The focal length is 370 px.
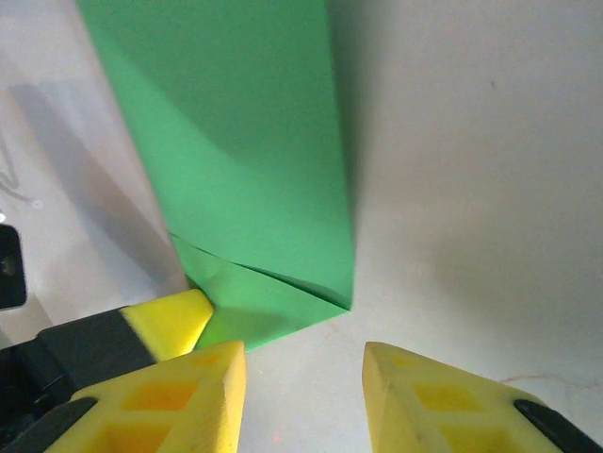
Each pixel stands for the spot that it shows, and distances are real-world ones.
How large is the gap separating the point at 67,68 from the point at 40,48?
0.025 metres

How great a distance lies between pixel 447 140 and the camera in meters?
0.080

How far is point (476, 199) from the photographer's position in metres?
0.082

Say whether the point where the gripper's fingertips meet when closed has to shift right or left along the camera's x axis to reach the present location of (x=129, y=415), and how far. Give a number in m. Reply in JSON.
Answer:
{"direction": "left", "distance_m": 0.029}

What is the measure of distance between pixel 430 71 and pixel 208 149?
0.083 m

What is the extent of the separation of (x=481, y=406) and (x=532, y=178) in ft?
0.146

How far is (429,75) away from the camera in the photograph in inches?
3.03

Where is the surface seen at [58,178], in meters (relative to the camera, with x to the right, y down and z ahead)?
(-0.168, -0.033, 0.255)

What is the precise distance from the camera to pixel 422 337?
110 millimetres

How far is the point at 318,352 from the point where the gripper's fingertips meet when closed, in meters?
0.057

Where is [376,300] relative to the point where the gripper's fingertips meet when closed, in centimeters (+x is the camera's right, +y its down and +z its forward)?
(2.3, -1.1, 2.1)

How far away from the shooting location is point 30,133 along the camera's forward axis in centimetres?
25.0

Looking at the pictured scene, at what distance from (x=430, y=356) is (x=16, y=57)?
0.258 m

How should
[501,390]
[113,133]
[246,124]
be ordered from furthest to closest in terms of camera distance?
[113,133]
[246,124]
[501,390]

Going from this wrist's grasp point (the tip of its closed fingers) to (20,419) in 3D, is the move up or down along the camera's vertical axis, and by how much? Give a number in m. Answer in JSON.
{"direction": "down", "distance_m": 0.042}

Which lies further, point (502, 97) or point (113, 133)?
point (113, 133)

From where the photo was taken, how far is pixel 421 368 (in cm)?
7.5

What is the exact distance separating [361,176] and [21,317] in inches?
27.03

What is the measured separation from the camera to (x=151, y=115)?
148 millimetres

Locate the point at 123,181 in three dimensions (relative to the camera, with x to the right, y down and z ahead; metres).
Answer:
(-0.091, -0.023, 0.191)

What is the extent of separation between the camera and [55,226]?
0.316 metres

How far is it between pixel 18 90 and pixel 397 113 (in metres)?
0.252

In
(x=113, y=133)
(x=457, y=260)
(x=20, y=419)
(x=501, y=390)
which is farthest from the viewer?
(x=113, y=133)

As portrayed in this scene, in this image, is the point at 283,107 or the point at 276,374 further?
the point at 276,374

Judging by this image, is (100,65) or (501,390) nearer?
(501,390)

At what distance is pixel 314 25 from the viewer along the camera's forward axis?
88 millimetres

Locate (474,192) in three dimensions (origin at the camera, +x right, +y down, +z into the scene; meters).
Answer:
(0.039, -0.007, 0.082)
